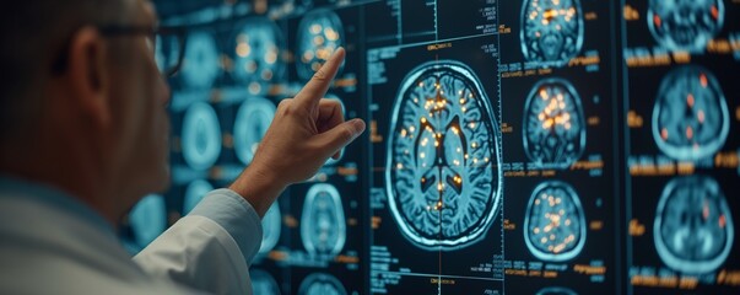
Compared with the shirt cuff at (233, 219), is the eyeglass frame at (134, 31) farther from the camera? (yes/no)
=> no
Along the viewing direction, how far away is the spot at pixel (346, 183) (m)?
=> 1.754
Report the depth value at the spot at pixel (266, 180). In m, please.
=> 1.530
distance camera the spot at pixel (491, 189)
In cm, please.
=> 158.1
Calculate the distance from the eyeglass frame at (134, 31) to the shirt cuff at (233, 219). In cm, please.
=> 40.9
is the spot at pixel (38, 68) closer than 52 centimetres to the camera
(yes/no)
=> no
